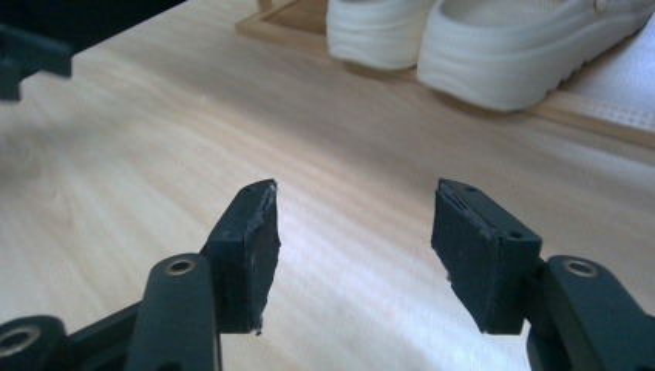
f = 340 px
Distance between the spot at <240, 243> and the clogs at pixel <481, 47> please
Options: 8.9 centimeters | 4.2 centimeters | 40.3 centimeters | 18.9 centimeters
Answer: 18.9 centimeters
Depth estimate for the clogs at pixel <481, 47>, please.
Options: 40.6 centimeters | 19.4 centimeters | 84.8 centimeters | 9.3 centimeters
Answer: 19.4 centimeters
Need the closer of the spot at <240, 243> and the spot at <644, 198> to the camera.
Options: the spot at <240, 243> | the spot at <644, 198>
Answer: the spot at <240, 243>
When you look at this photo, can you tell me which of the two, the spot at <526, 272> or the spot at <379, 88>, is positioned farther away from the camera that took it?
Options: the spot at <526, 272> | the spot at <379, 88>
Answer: the spot at <379, 88>
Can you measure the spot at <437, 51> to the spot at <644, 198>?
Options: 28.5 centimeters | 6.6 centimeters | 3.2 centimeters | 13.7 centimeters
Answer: 13.7 centimeters
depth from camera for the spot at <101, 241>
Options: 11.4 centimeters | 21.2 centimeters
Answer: 21.2 centimeters
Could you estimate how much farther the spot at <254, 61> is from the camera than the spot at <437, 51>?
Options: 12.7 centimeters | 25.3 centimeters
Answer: 12.7 centimeters
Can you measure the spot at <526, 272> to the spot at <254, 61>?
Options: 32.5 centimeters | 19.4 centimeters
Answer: 32.5 centimeters
